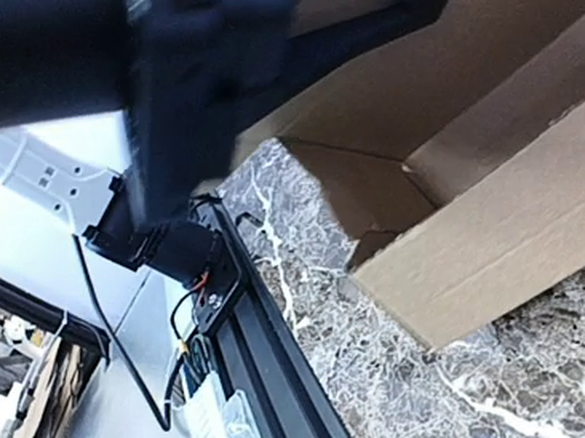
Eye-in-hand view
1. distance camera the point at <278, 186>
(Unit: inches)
20.5 in or so.
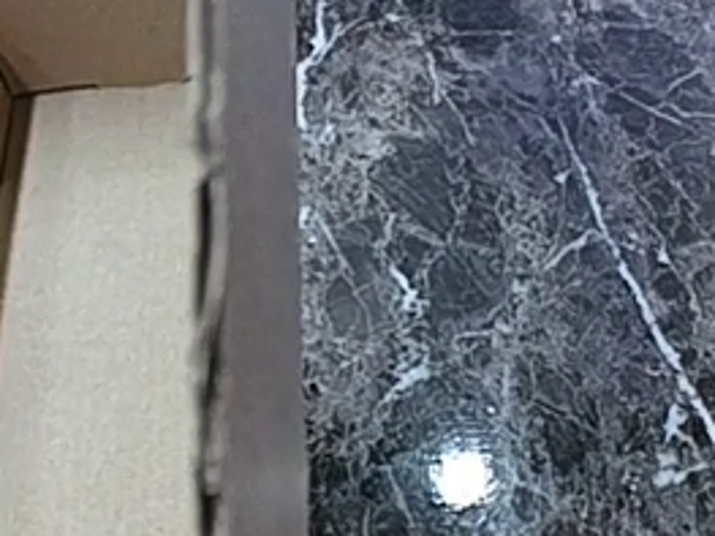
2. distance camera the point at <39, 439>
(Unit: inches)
8.8 in or so.
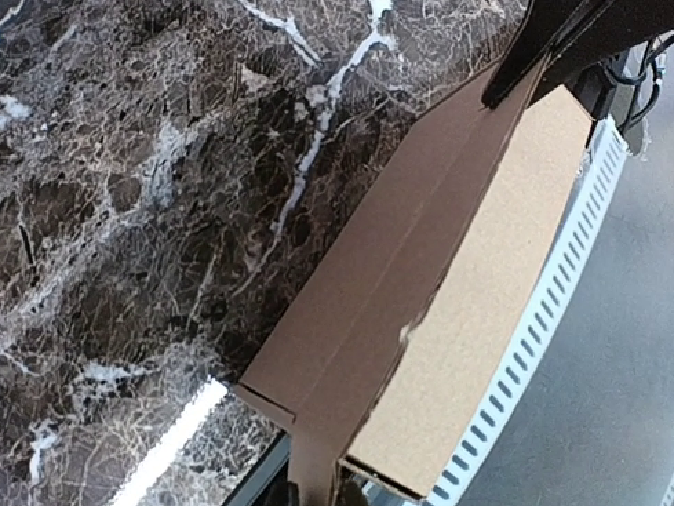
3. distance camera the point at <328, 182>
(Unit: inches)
9.3 in or so.
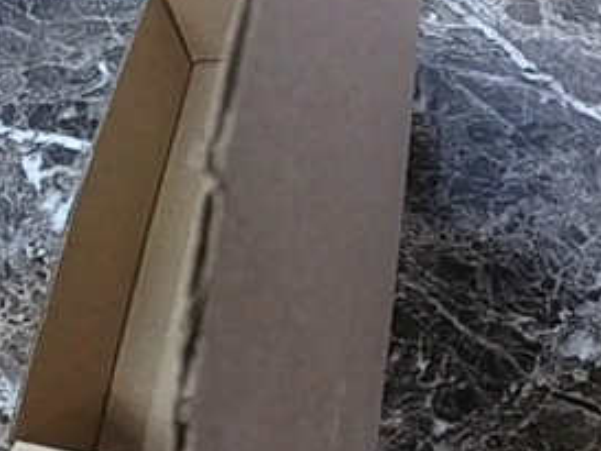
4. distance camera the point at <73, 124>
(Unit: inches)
12.0 in or so.
